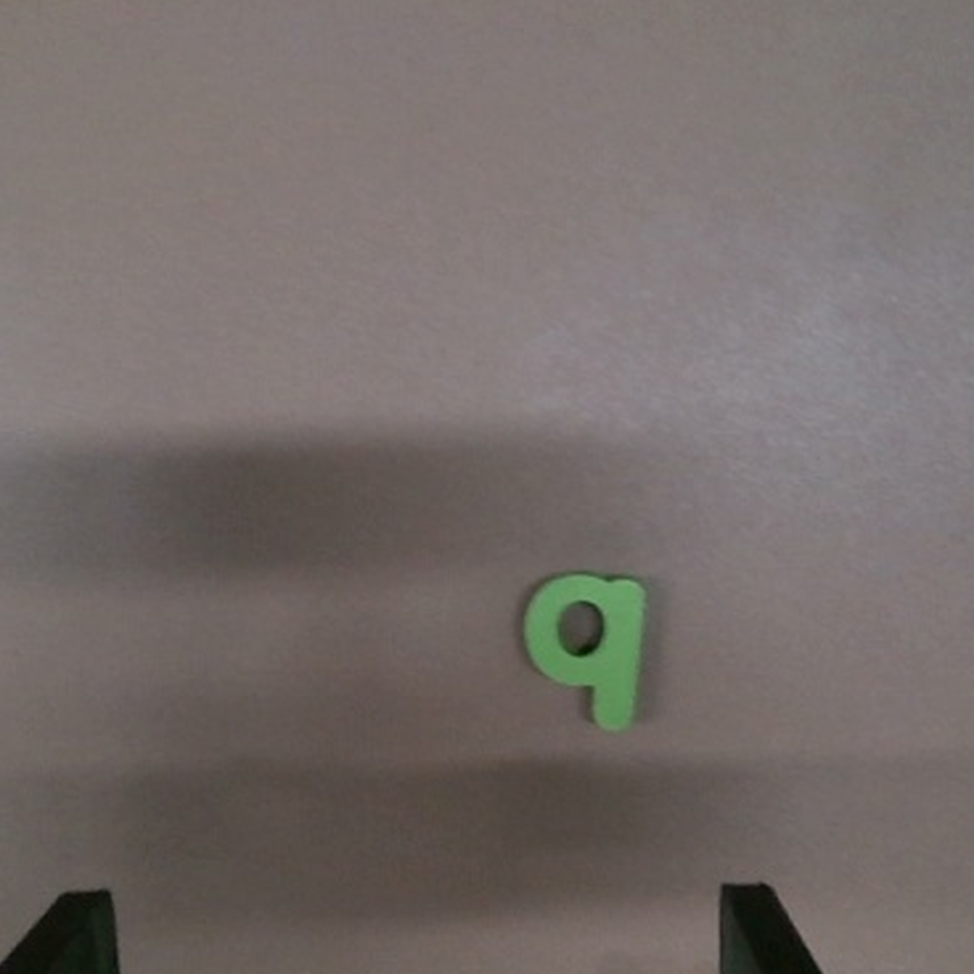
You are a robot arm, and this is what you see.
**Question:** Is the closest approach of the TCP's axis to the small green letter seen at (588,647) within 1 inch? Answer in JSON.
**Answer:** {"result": false}

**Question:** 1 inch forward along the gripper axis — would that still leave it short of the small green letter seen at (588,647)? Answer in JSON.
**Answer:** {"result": true}

